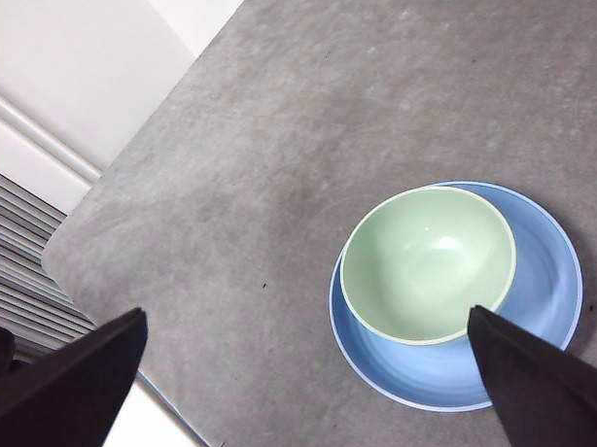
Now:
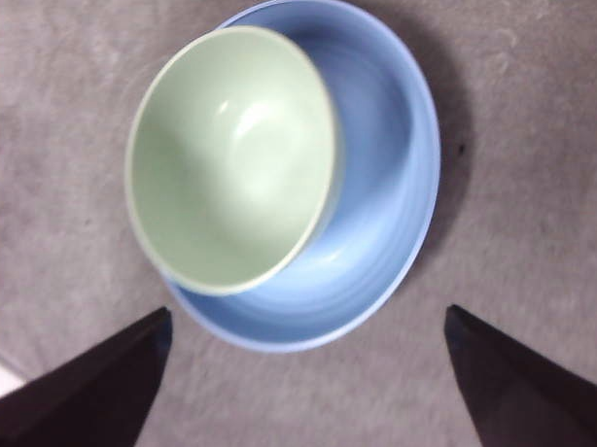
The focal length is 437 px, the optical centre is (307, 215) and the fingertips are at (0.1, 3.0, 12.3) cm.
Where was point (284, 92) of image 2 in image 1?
[469, 235]
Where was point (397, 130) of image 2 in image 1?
[544, 283]
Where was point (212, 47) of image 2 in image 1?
[431, 193]
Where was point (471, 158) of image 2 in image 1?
out of view
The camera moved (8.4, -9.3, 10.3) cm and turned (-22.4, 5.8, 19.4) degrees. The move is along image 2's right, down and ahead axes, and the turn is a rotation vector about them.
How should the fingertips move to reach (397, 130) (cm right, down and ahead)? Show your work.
Match in image 1: (544, 283)
Lens distortion: small
Corrected for the turn = (544, 283) rotated by (22.4, -5.8, -19.4) degrees = (480, 37)
Disparity in y = 37 − 130 = -93 px
Pixels from centre = 37 − 215 = -178 px
Depth = (focal length × move down − pixels from centre × move ahead) / disparity = (437 × (-9.3) − (-178) × 10.3) / (-93) = (-4064.1 − (-1833.4)) / (-93) = -2230.7 / (-93) = 24.0 cm
Right of the camera = (x − centre x) × depth / focal length = (397 − 307) × 24.0 / 437 = 4.9 cm
Down from the camera = (y − centre y) × depth / focal length = (130 − 215) × 24.0 / 437 = -4.7 cm
Offset = (right, down, depth) − fingertips = (4.9, -4.7, 24.0) − (0.1, 3.0, 12.3) = (4.8, -7.7, 11.7) cm
Between the fingers? no
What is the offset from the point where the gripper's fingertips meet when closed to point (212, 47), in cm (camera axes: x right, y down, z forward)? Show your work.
Match in image 1: (431, 193)
Lens distortion: small
Corrected for the turn = (431, 193) rotated by (22.4, -5.8, -19.4) degrees = (350, -24)
Disparity in x = 350 − 212 = 138 px
Pixels from centre = 350 − 307 = 43 px
Depth = (focal length × move right − pixels from centre × move ahead) / disparity = (437 × 8.4 − 43 × 10.3) / 138 = (3670.8 − 442.9) / 138 = 3227.9 / 138 = 23.4 cm
Right of the camera = (x − centre x) × depth / focal length = (212 − 307) × 23.4 / 437 = -5.1 cm
Down from the camera = (y − centre y) × depth / focal length = (47 − 215) × 23.4 / 437 = -9.0 cm
Offset = (right, down, depth) − fingertips = (-5.1, -9.0, 23.4) − (0.1, 3.0, 12.3) = (-5.2, -12.0, 11.1) cm
Between the fingers? no
